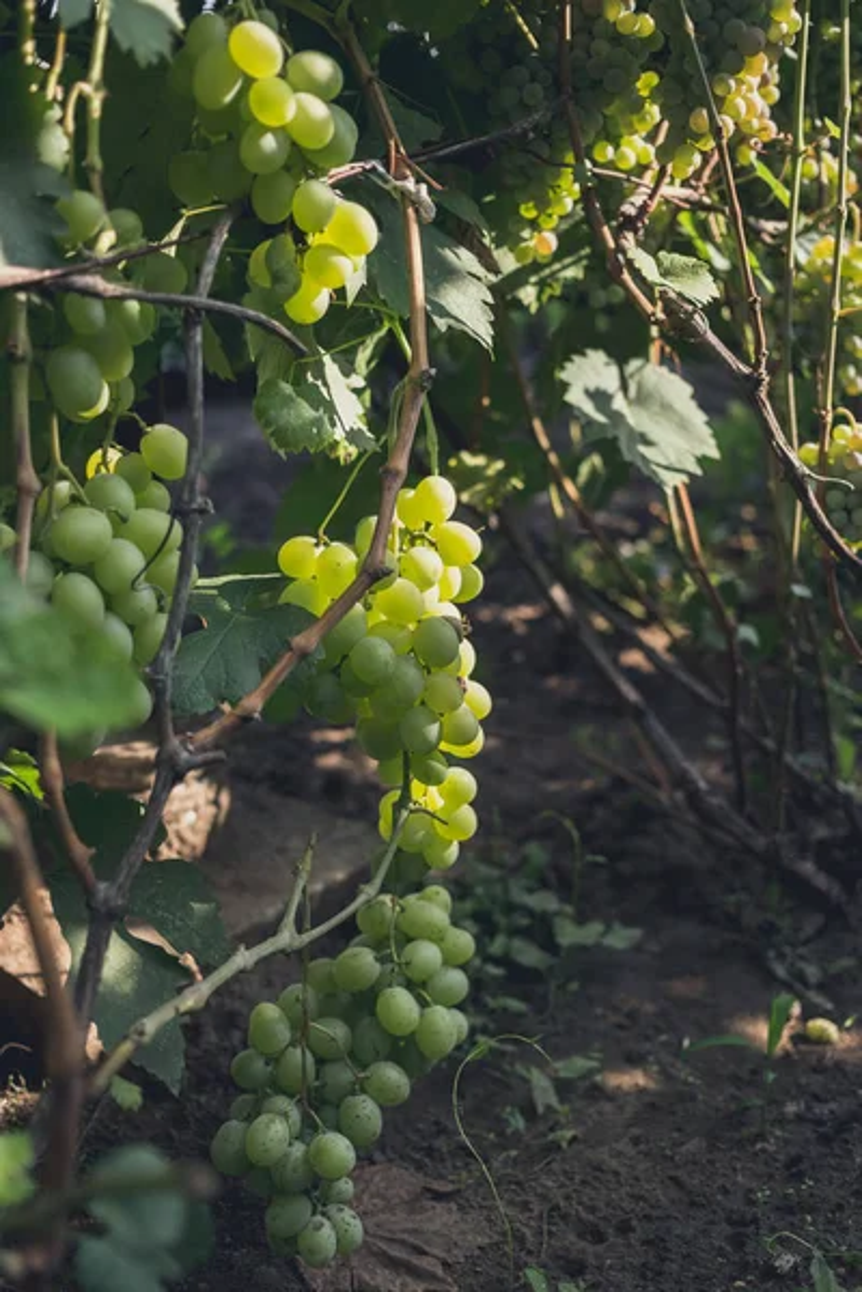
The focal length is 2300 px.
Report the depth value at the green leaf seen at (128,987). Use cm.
106.2
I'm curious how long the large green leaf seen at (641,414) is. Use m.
0.111
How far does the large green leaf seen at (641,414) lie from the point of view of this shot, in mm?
1453
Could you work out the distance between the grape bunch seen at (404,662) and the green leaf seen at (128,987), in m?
0.198
